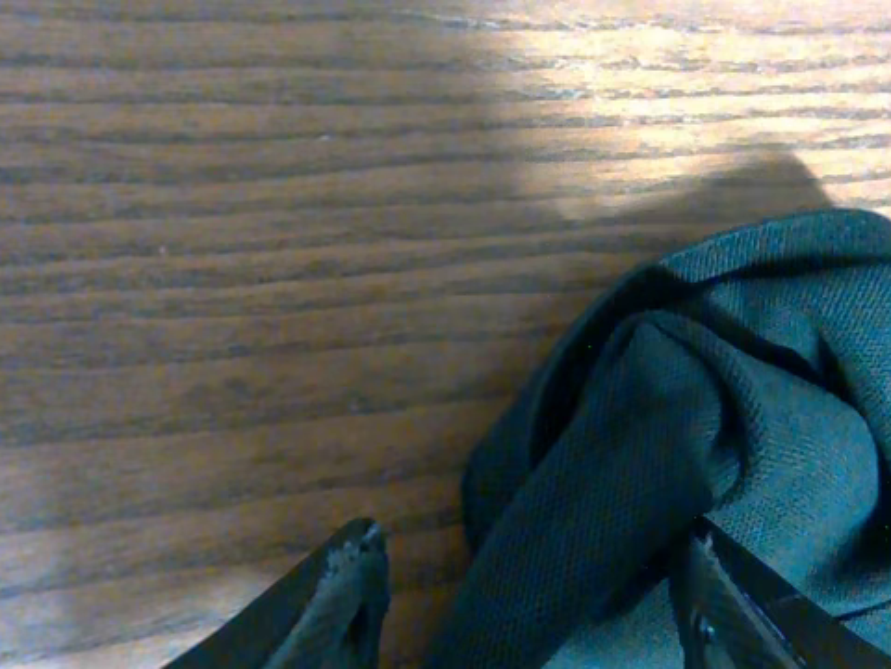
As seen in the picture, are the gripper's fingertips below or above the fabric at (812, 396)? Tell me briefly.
The gripper's fingertips appear below the fabric at (812, 396) in the picture.
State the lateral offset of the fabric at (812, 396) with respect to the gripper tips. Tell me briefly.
Approximately 4.8 centimeters right.
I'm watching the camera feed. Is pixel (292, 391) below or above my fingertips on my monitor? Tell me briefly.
Pixel (292, 391) appears above the fingertips in the image.
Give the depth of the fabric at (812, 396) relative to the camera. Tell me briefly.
Close to 10.1 centimeters.
